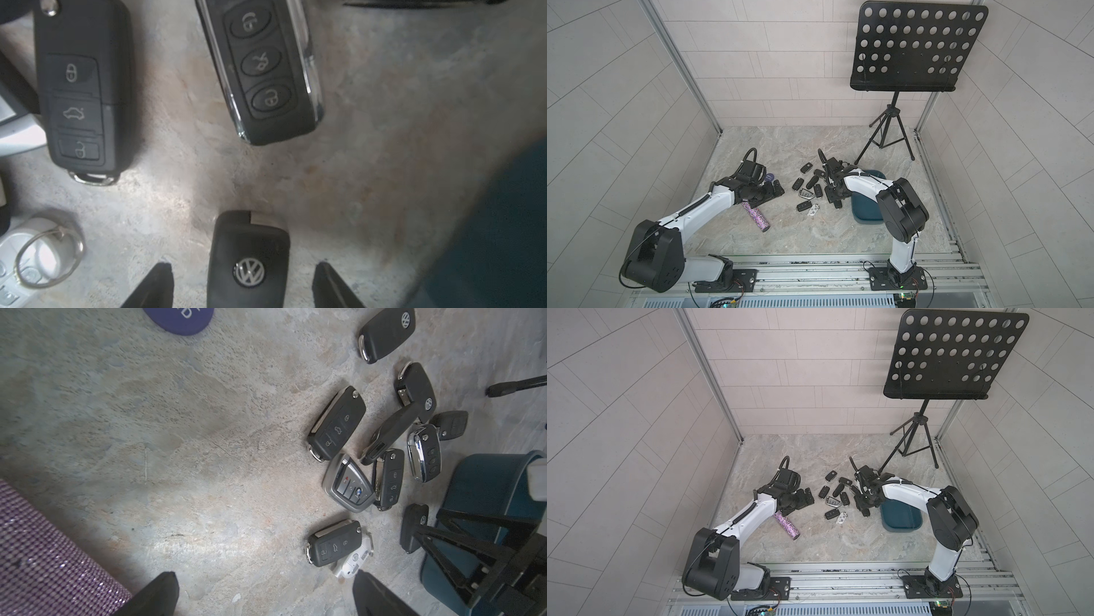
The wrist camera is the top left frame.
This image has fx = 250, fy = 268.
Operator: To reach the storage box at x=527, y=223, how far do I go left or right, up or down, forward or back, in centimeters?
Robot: 10.3 right, then 2.1 up, then 0.4 forward
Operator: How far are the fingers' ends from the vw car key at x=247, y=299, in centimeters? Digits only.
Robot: 1.7
